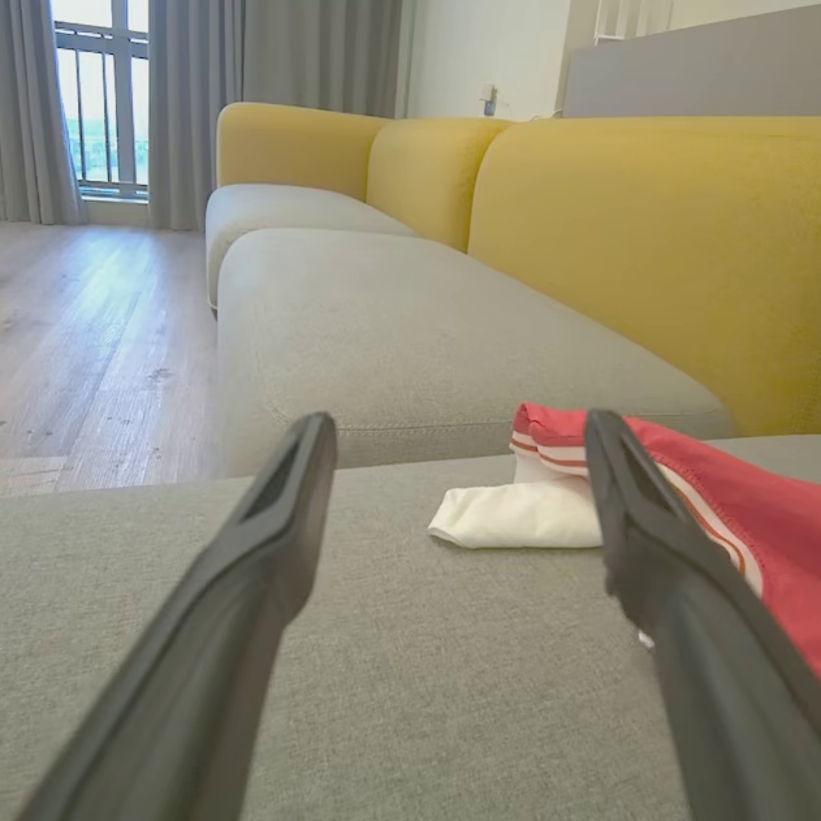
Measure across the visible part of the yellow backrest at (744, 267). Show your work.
Actual size ≈ 40.9 cm
Edges: (733, 414), (756, 117)
Size in the image = √((756 − 733)² + (414 − 117)²) = 298 px
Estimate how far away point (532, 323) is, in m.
0.899
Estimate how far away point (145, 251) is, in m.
2.715
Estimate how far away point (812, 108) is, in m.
1.064
